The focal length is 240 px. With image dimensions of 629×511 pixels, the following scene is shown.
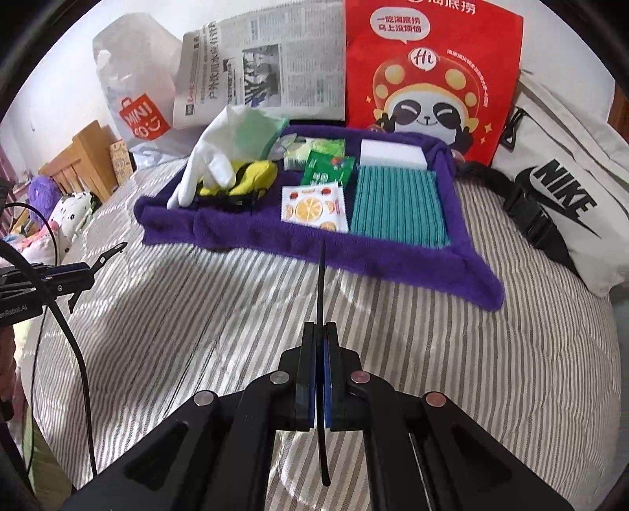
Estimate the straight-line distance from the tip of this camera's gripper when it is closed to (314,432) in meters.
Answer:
0.072

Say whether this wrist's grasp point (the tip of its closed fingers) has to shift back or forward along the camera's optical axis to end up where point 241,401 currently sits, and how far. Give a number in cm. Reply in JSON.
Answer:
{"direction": "back", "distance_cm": 6.5}

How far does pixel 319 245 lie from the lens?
191 mm

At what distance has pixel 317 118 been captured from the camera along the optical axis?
0.999ft

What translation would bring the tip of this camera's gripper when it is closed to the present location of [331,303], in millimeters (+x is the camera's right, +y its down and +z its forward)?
(8, -8, 59)

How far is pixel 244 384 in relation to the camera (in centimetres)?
15.2

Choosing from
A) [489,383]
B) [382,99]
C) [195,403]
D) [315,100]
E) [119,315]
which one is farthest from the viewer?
[315,100]

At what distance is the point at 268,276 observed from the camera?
0.205 metres

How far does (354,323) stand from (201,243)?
0.160 meters

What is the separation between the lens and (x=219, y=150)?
8.79 inches

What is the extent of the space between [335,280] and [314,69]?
285mm

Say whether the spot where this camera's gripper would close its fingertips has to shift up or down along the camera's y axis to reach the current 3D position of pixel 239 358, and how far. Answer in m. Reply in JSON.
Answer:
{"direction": "down", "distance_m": 0.031}

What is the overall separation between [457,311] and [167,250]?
29.5 centimetres

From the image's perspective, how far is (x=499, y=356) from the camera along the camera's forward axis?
147 millimetres

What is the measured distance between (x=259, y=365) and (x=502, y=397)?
0.191m

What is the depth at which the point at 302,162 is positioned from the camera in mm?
273

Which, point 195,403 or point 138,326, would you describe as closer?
point 195,403

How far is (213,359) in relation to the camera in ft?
0.536

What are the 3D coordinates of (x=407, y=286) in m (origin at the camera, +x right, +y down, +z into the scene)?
(0.073, 0.016, 0.191)

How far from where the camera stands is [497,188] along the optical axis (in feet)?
0.861

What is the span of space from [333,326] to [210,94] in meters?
0.381

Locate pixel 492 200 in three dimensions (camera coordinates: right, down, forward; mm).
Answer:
(236, -91, 259)

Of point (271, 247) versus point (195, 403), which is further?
point (271, 247)

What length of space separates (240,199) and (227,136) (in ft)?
0.261

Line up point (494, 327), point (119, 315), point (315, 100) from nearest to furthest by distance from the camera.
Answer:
point (494, 327)
point (119, 315)
point (315, 100)

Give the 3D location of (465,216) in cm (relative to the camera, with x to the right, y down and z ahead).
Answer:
(17.0, -5.9, 24.0)
